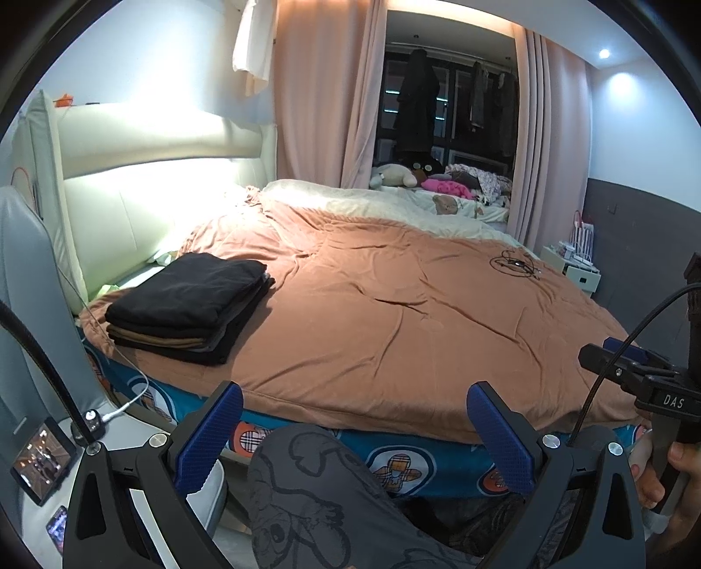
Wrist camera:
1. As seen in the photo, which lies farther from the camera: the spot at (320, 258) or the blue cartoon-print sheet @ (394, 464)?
spot at (320, 258)
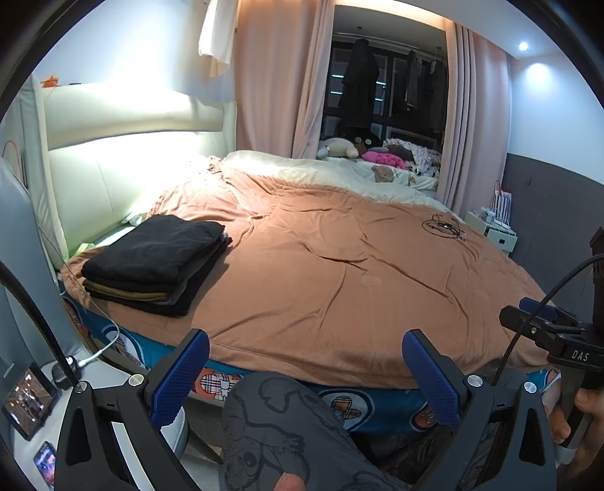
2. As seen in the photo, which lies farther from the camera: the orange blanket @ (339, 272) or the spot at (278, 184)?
spot at (278, 184)
